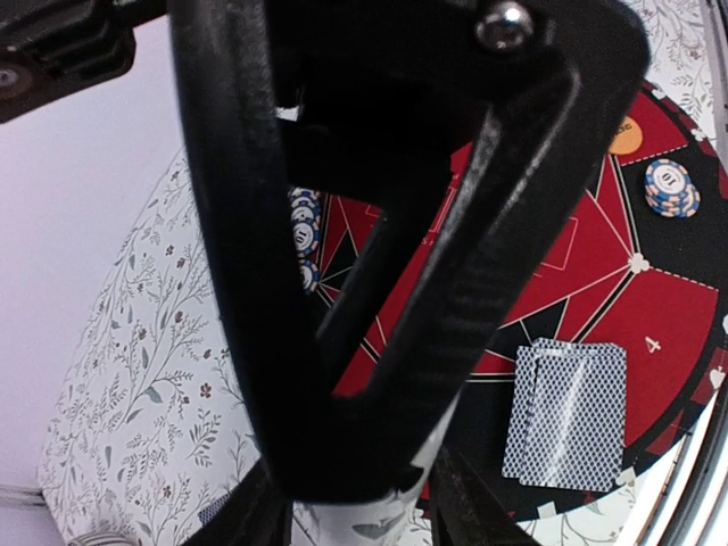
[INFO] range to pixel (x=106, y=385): 44.0 cm
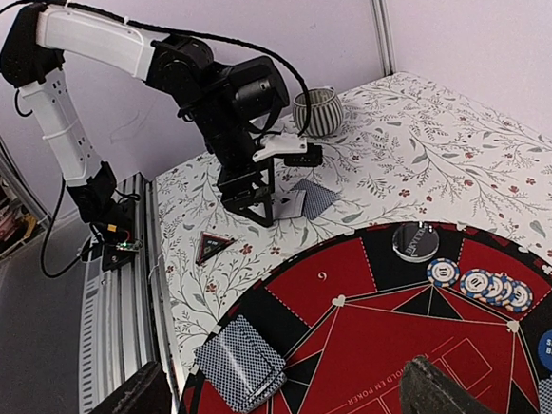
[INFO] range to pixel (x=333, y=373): 29.6 cm
